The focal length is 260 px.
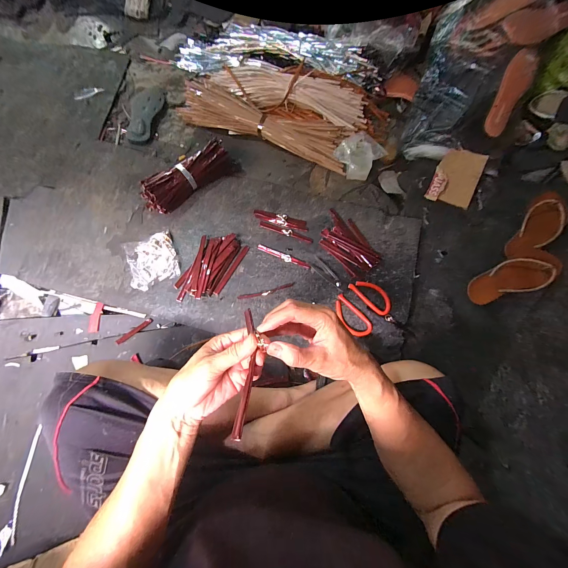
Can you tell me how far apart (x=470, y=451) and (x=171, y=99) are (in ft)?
4.216

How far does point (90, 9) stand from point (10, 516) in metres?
1.539

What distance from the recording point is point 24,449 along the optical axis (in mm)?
505

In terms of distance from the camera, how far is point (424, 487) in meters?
0.320

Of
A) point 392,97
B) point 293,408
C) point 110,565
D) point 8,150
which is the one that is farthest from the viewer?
point 392,97

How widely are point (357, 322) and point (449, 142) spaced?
594mm

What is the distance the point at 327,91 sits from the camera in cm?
75.9

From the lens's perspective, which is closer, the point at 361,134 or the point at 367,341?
the point at 367,341

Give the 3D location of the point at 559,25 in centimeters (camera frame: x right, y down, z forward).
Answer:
(71.7, -67.3, 67.2)

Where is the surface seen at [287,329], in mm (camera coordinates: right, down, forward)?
(5, 60, 345)

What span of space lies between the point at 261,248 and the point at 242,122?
0.411 m

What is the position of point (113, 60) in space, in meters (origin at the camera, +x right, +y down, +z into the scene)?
(-0.588, -0.771, 0.889)

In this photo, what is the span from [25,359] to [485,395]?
1.023 metres

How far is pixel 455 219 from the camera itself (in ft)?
2.285

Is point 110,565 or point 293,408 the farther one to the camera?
point 293,408

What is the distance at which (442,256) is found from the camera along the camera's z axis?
2.214ft

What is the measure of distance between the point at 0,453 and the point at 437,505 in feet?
2.502

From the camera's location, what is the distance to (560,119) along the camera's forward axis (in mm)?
716

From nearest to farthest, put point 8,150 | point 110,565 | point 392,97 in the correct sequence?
point 110,565, point 8,150, point 392,97

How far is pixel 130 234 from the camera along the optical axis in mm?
670

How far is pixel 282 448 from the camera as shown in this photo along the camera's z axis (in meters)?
0.449

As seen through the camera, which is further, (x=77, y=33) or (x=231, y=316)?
(x=77, y=33)

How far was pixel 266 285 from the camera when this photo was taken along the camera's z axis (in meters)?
0.632
